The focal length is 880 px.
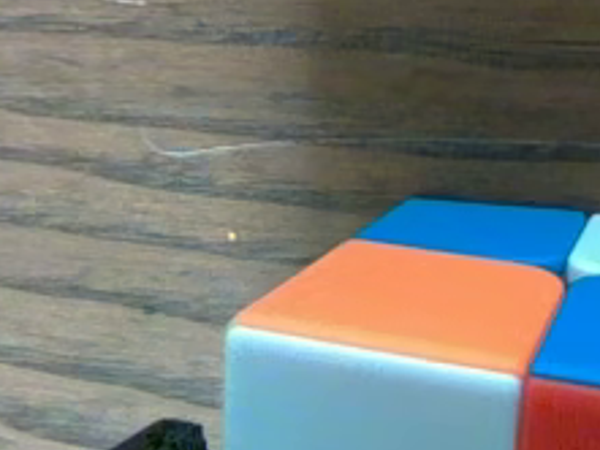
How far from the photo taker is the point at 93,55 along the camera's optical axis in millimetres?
134

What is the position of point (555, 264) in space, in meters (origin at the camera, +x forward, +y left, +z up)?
(0.089, -0.026, -0.004)

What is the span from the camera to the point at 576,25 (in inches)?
4.06

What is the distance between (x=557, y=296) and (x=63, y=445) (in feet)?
0.318

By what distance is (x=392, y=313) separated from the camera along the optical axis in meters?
0.077

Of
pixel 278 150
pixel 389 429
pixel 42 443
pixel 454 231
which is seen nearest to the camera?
pixel 389 429

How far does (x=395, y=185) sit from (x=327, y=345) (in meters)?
0.050

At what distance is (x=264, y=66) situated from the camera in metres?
0.123

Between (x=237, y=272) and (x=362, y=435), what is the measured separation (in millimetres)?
63

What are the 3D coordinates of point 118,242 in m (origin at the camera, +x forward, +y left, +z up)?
(0.140, 0.025, -0.002)

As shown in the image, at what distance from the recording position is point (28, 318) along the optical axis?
0.150 metres

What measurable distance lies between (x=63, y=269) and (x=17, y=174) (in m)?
0.016

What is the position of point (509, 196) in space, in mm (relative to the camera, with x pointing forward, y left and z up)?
(112, -27, 4)

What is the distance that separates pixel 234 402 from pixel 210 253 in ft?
0.192

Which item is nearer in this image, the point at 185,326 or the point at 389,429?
the point at 389,429

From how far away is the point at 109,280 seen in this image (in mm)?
142

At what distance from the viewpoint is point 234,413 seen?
7.6 cm

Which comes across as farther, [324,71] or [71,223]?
[71,223]

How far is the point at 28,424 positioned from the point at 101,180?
0.043 metres

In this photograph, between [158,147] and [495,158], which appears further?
[158,147]

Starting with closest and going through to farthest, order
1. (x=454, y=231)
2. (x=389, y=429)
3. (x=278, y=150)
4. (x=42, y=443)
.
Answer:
(x=389, y=429) → (x=454, y=231) → (x=278, y=150) → (x=42, y=443)

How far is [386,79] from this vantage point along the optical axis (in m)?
0.116

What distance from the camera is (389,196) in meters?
0.119
